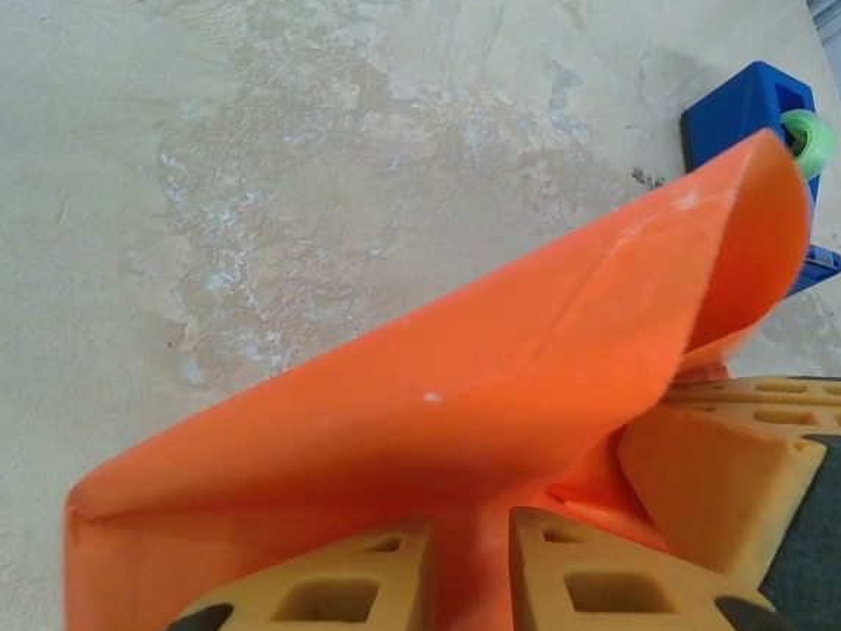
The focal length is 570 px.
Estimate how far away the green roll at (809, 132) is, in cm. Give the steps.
Real size ≈ 4.2 cm
Edges: (801, 109), (822, 169)
Size in the image = √((822 - 801)² + (169 - 109)²) = 64 px
Depth = focal length · real size / size in the image = 570 · 4.2 / 64 = 37.4 cm
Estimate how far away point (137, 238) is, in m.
0.23
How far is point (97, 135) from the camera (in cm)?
23.4
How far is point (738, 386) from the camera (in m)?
0.12
